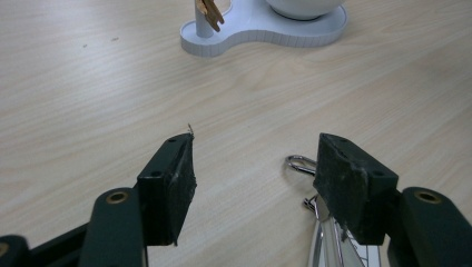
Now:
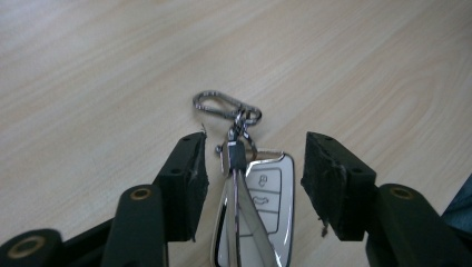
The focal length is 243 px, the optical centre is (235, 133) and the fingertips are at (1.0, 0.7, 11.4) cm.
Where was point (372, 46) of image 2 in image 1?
[426, 132]
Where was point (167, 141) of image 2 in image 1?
[263, 191]
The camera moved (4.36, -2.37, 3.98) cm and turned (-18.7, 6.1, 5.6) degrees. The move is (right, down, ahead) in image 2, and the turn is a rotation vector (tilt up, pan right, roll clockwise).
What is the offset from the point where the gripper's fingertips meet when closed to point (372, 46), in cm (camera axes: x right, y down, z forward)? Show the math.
Match in image 1: (426, 132)
Lens distortion: small
With the camera's turn undone = (426, 132) rotated by (18.7, -6.1, -5.6) degrees = (393, 35)
Disparity in x = 393 - 372 = 21 px
Pixels from centre = 393 - 235 = 158 px
Depth = (focal length · move right - pixels from centre · move ahead) / disparity = (243 · 4.36 - 158 · 3.98) / 21 = (1059.48 - 628.84) / 21 = 430.64 / 21 = 20.5 cm
Right of the camera ≈ 11.7 cm
Down from the camera ≈ -7.5 cm
Offset = (right, down, depth) - fingertips = (11.7, -7.5, 20.5) - (1.0, 0.7, 11.4) = (10.7, -8.2, 9.1) cm
Between the fingers? no
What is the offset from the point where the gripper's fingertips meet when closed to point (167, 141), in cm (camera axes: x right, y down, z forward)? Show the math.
Match in image 1: (263, 191)
Lens distortion: small
With the camera's turn undone = (263, 191) rotated by (18.7, -6.1, -5.6) degrees = (238, 109)
Disparity in x = 238 - 167 = 71 px
Pixels from centre = 238 - 235 = 3 px
Depth = (focal length · move right - pixels from centre · move ahead) / disparity = (243 · 4.36 - 3 · 3.98) / 71 = (1059.48 - 11.94) / 71 = 1047.54 / 71 = 14.8 cm
Right of the camera = (x - centre x) · depth / focal length = (167 - 235) · 14.8 / 243 = -4.1 cm
Down from the camera = (y - centre y) · depth / focal length = (141 - 133) · 14.8 / 243 = 0.5 cm
Offset = (right, down, depth) - fingertips = (-4.1, 0.5, 14.8) - (1.0, 0.7, 11.4) = (-5.1, -0.2, 3.4) cm
Between the fingers? no
